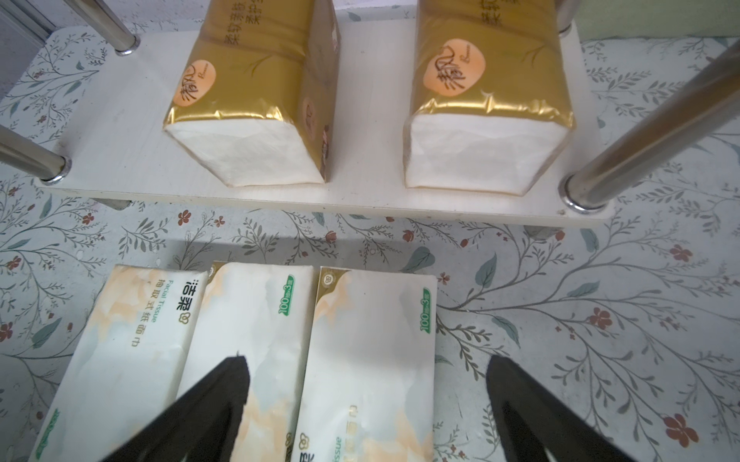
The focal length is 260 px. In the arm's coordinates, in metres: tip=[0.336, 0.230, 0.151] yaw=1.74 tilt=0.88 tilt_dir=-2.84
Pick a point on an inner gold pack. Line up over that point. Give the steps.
Inner gold pack: at (247, 79)
Spot straight below the gripper: (387, 362)
Error right in the picture ≈ -0.069 m
Error up in the picture ≈ 0.142 m
Picture right, in the arm's axes = (cos(yaw), sin(yaw)) = (cos(1.74), sin(1.74)) = (-0.168, 0.986)
Picture up, in the arm's axes = (-sin(yaw), cos(yaw)) = (-0.986, -0.168)
Move = error right × picture right + error up × picture up = -0.069 × (-0.168, 0.986) + 0.142 × (-0.986, -0.168) = (-0.128, -0.092) m
New position = tip + move = (0.336, 0.230) + (-0.128, -0.092) = (0.208, 0.138) m
Distance to move = √((-0.128)² + (-0.092)²) = 0.158 m
Lined up before moving (within 0.02 m)? 0.158 ≥ 0.02, so no
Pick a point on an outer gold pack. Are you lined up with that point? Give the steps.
Outer gold pack: at (488, 79)
Spot straight below the gripper: (387, 362)
Error right in the picture ≈ 0.060 m
Error up in the picture ≈ 0.120 m
Picture right, in the arm's axes = (cos(yaw), sin(yaw)) = (cos(1.74), sin(1.74)) = (-0.168, 0.986)
Picture up, in the arm's axes = (-sin(yaw), cos(yaw)) = (-0.986, -0.168)
Move = error right × picture right + error up × picture up = 0.060 × (-0.168, 0.986) + 0.120 × (-0.986, -0.168) = (-0.128, 0.039) m
New position = tip + move = (0.336, 0.230) + (-0.128, 0.039) = (0.208, 0.269) m
Distance to move = √((-0.128)² + 0.039²) = 0.134 m
Lined up (within 0.02 m)? 0.134 ≥ 0.02, so no
